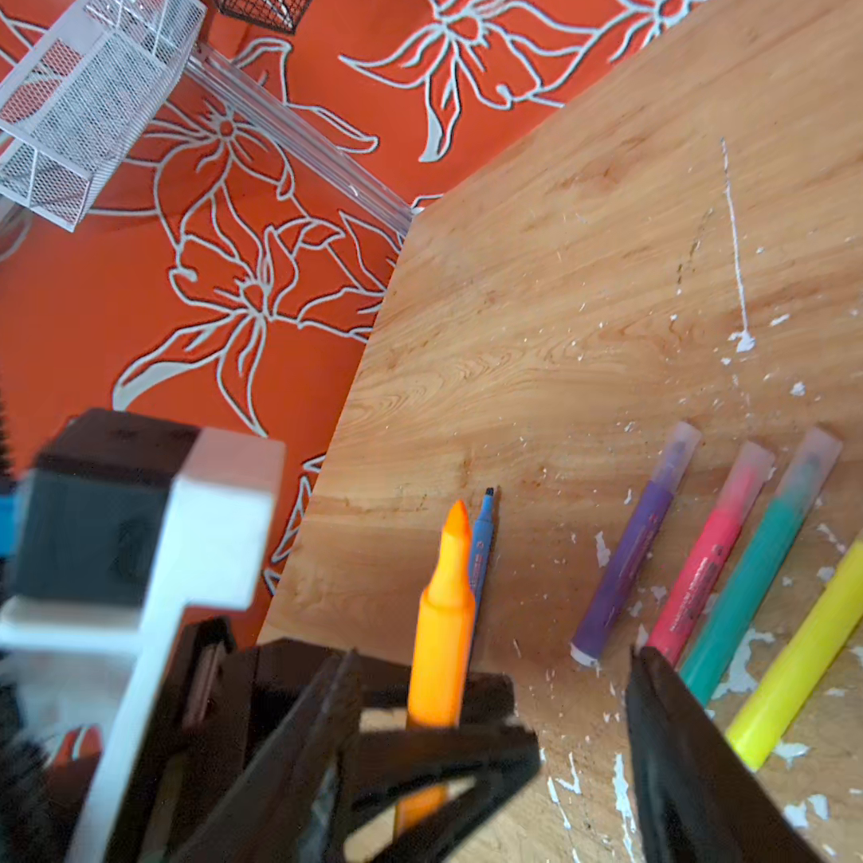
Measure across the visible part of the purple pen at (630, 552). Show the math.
Real span ≈ 13.3 cm
Edge pixels: (579, 662), (691, 426)
Span in the image = √((691 − 579)² + (662 − 426)²) = 261 px
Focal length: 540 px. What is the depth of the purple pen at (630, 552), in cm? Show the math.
Distance = focal length × real span ÷ span in the image = 540 × 13.3 ÷ 261 = 27.5 cm
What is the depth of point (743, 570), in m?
0.24
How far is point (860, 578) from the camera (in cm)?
20.7
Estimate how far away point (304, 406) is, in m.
0.76
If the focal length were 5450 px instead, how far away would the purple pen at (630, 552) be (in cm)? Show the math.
Distance = focal length × real span ÷ span in the image = 5450 × 13.3 ÷ 261 = 277.7 cm
